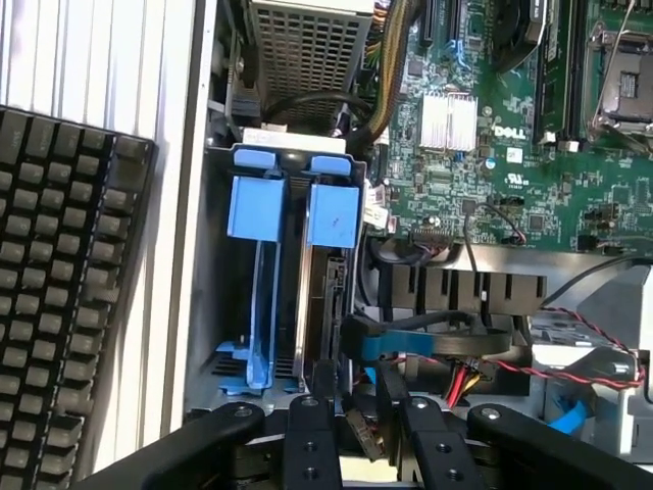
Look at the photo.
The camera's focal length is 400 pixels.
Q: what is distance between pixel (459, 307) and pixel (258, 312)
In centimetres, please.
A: Approx. 12.3 centimetres.
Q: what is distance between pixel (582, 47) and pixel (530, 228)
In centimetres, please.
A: Approx. 15.1 centimetres.
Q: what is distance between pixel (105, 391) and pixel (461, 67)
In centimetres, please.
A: Approx. 38.3 centimetres.
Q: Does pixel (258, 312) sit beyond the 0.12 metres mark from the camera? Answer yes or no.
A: Yes.
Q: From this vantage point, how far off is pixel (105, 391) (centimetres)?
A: Approx. 31.2 centimetres.
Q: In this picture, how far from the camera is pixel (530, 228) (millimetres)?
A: Approx. 328 millimetres.
